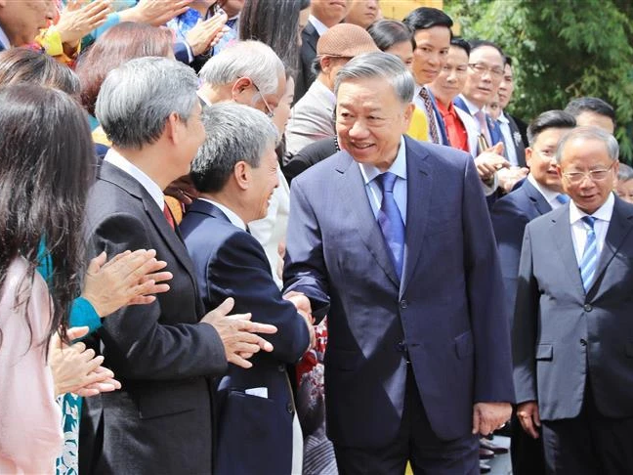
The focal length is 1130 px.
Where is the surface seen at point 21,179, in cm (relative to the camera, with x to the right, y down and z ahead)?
(-69, -14, 262)

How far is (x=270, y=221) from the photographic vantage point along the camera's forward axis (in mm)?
4735

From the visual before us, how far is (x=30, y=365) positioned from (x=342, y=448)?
6.82 feet

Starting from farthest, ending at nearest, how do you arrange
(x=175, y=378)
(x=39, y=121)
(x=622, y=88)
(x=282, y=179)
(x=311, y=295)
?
1. (x=622, y=88)
2. (x=282, y=179)
3. (x=311, y=295)
4. (x=175, y=378)
5. (x=39, y=121)

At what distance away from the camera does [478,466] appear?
4.46 m

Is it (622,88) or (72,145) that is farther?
(622,88)

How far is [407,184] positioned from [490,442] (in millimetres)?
3453

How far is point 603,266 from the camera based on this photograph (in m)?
5.60

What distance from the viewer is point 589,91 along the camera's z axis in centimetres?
1294

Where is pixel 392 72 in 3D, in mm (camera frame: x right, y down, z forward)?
(305, -664, 4538)

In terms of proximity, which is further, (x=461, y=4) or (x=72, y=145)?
(x=461, y=4)

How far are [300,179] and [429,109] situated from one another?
9.17ft

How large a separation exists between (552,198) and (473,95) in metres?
1.97

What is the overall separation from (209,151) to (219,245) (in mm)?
377

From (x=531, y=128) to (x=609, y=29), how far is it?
6.01 meters

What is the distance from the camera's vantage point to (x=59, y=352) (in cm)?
305

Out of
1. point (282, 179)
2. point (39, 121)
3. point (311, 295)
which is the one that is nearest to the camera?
point (39, 121)

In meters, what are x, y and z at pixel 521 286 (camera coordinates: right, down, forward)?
(1.06, 0.25, 5.81)

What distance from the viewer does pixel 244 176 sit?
3985mm

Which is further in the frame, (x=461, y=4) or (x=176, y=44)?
(x=461, y=4)

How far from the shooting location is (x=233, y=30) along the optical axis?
6.58 meters

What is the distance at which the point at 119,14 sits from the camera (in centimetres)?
573

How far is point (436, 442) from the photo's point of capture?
4.30 meters
